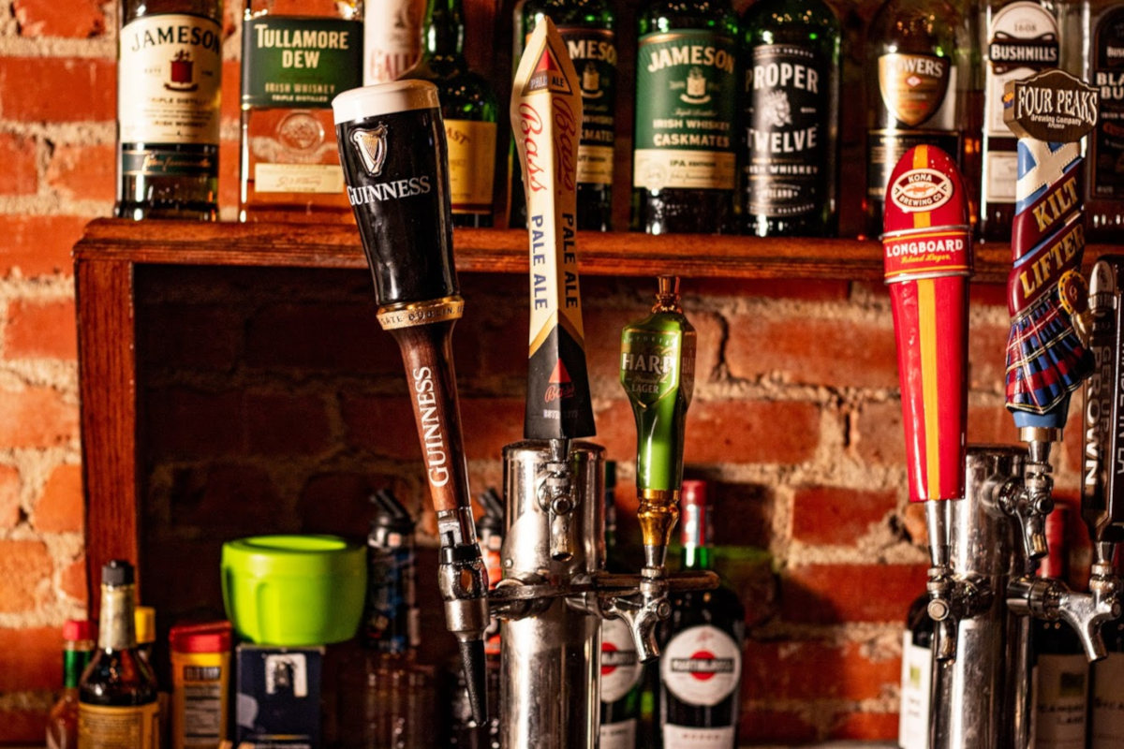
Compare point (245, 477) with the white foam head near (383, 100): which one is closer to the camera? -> the white foam head near (383, 100)
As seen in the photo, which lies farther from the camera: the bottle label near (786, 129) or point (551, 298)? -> the bottle label near (786, 129)
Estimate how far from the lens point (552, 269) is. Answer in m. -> 1.2 m
